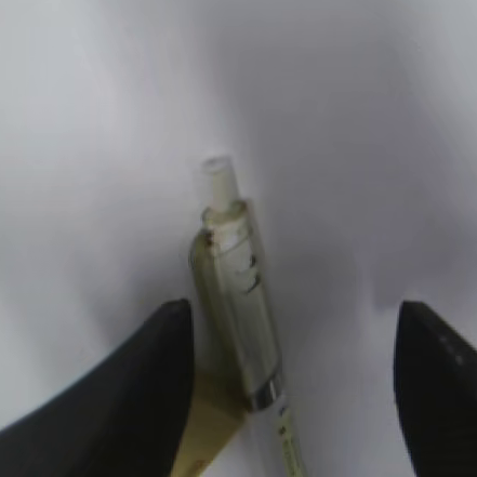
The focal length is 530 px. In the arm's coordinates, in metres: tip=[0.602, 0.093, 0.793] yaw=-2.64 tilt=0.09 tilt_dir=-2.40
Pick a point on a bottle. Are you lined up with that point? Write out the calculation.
Bottle: at (225, 260)
Spot straight below the gripper: (286, 302)
Gap right in the image ≈ -0.015 m
Gap up in the image ≈ 0.014 m
Image right, in the arm's axes = (cos(yaw), sin(yaw)) = (cos(-2.64), sin(-2.64)) = (-0.877, -0.481)
Image up, in the arm's axes = (-sin(yaw), cos(yaw)) = (0.481, -0.877)
Move = gap right * image right + gap up * image up = -0.015 * (-0.877, -0.481) + 0.014 * (0.481, -0.877) = (0.020, -0.005) m
New position = tip + move = (0.602, 0.093) + (0.020, -0.005) = (0.622, 0.088) m
Length of the move = sqrt(0.020^2 + (-0.005)^2) = 0.021 m
Lined up (within 0.02 m)? 0.021 >= 0.02, so no
